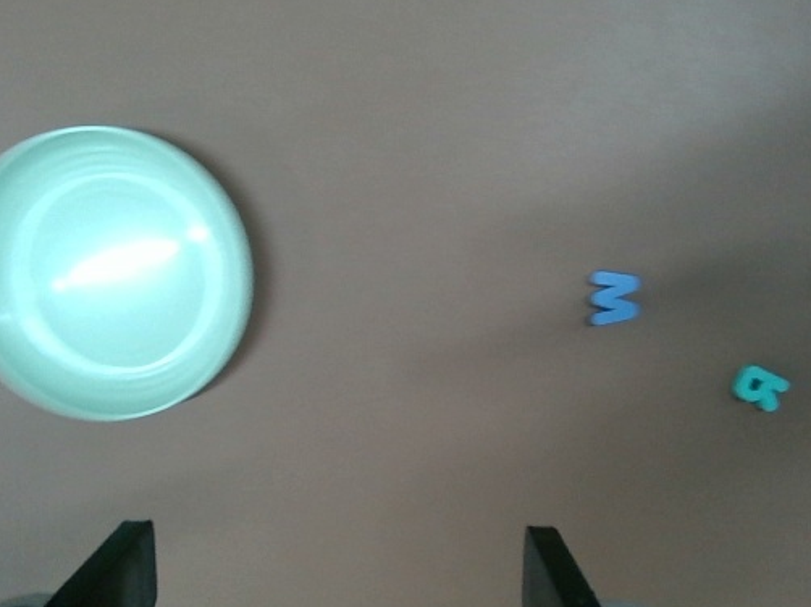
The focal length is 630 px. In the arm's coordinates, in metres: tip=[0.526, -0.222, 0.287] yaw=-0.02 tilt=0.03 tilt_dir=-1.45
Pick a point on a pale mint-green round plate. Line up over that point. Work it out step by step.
Pale mint-green round plate: pixel (100, 268)
Spot straight below the gripper: (364, 357)
Gap right in the picture ≈ -0.184 m
Gap up in the picture ≈ 0.068 m
Picture right, in the arm's axes = (cos(yaw), sin(yaw)) = (cos(-0.02), sin(-0.02)) = (1.000, -0.020)
Picture up, in the arm's axes = (-sin(yaw), cos(yaw)) = (0.020, 1.000)
Move = gap right × picture right + gap up × picture up = -0.184 × (1.000, -0.020) + 0.068 × (0.020, 1.000) = (-0.183, 0.072) m
New position = tip + move = (0.526, -0.222) + (-0.183, 0.072) = (0.343, -0.150) m
Distance to move = √((-0.183)² + 0.072²) = 0.197 m
Already lined up (within 0.02 m)? 0.197 ≥ 0.02, so no
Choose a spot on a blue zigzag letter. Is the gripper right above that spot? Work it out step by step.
Blue zigzag letter: pixel (617, 309)
Spot straight below the gripper: (364, 357)
Gap right in the picture ≈ 0.183 m
Gap up in the picture ≈ 0.033 m
Picture right, in the arm's axes = (cos(yaw), sin(yaw)) = (cos(-0.02), sin(-0.02)) = (1.000, -0.020)
Picture up, in the arm's axes = (-sin(yaw), cos(yaw)) = (0.020, 1.000)
Move = gap right × picture right + gap up × picture up = 0.183 × (1.000, -0.020) + 0.033 × (0.020, 1.000) = (0.184, 0.029) m
New position = tip + move = (0.526, -0.222) + (0.184, 0.029) = (0.710, -0.193) m
Distance to move = √(0.184² + 0.029²) = 0.186 m
Lined up (within 0.02 m)? 0.186 ≥ 0.02, so no
